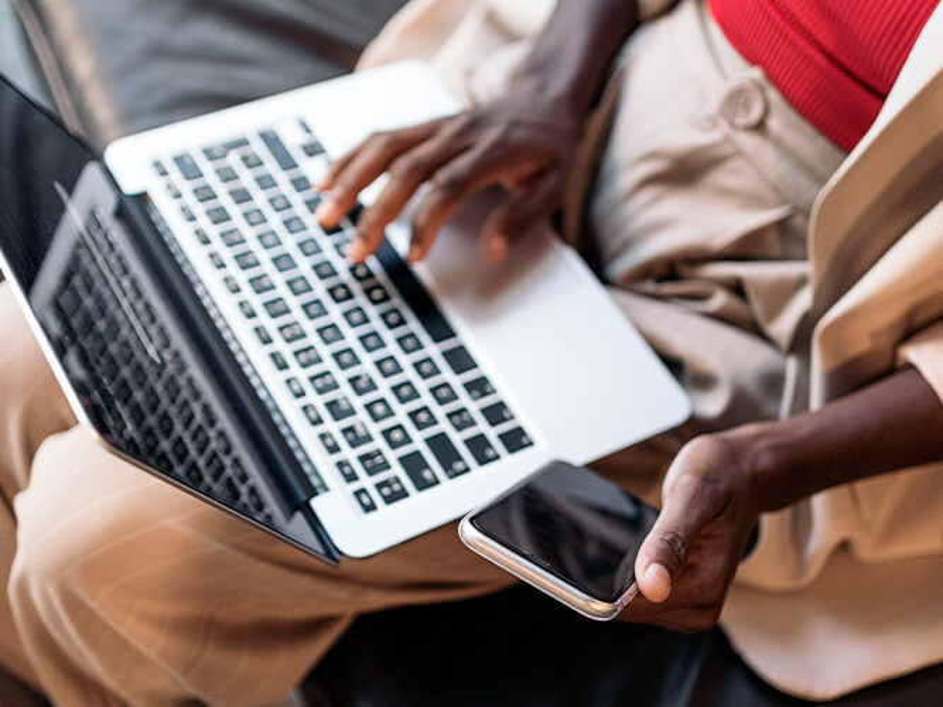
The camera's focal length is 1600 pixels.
**The smartphone at [566, 536] to the laptop keyboard at [337, 325], how far?
A: 209 mm
B: 437 mm**
A

**Report the longest visible dimension of the laptop keyboard at [337, 325].
A: 252 mm
B: 499 mm**
A

**the smartphone how wide
A: 108 mm
B: 69 mm**
B

**Depth estimate for the smartphone, please.
A: 8164 mm
B: 3848 mm
C: 1814 mm
D: 855 mm**
D

**the depth at the laptop keyboard at [337, 325]?
A: 394 mm
B: 251 mm
C: 969 mm
D: 618 mm**
C

